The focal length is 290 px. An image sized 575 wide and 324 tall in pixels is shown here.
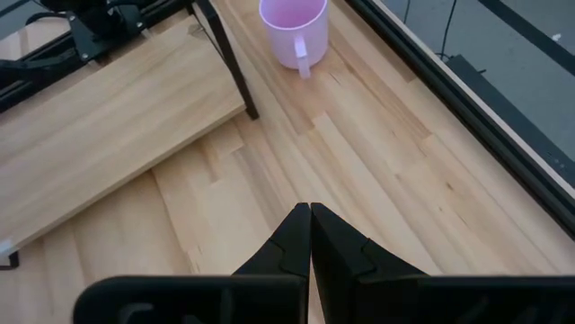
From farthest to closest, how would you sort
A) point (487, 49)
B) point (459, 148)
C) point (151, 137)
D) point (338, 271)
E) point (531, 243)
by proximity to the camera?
point (487, 49) > point (151, 137) > point (459, 148) > point (531, 243) > point (338, 271)

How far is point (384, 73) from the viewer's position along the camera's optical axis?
41.3cm

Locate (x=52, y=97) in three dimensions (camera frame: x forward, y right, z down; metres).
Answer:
(0.494, -0.396, -0.114)

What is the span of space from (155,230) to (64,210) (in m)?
0.117

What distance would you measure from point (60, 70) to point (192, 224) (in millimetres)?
377

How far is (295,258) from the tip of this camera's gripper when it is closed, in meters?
0.046

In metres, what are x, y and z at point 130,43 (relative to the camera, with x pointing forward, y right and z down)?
(0.514, -0.273, -0.214)

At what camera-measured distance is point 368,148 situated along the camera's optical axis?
1.243 feet

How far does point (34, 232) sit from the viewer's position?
0.371 meters

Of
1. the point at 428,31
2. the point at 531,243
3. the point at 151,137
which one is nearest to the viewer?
the point at 531,243

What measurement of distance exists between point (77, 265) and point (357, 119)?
0.427 meters

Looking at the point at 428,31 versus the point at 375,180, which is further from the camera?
the point at 428,31

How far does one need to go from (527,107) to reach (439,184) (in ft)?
4.021

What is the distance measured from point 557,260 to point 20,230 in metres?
0.632

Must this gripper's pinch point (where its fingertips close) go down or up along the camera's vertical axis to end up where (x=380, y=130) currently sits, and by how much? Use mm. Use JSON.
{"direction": "up", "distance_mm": 64}

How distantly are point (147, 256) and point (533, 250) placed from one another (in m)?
0.451

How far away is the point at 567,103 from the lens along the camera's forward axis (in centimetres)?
118.8

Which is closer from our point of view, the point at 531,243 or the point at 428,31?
the point at 531,243

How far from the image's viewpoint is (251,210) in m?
0.378

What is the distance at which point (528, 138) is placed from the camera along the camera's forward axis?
2.264 ft

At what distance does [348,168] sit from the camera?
1.229 ft

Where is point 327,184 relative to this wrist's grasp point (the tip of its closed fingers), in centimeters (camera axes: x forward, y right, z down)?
(26.2, 4.4, 0.7)

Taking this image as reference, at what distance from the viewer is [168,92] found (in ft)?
1.346

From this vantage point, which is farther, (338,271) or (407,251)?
(407,251)

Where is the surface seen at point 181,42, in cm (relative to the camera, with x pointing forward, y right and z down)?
(44.0, -15.7, -18.4)

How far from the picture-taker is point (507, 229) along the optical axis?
320 millimetres

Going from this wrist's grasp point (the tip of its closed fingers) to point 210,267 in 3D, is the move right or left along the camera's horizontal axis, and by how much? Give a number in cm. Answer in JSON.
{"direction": "left", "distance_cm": 10.2}
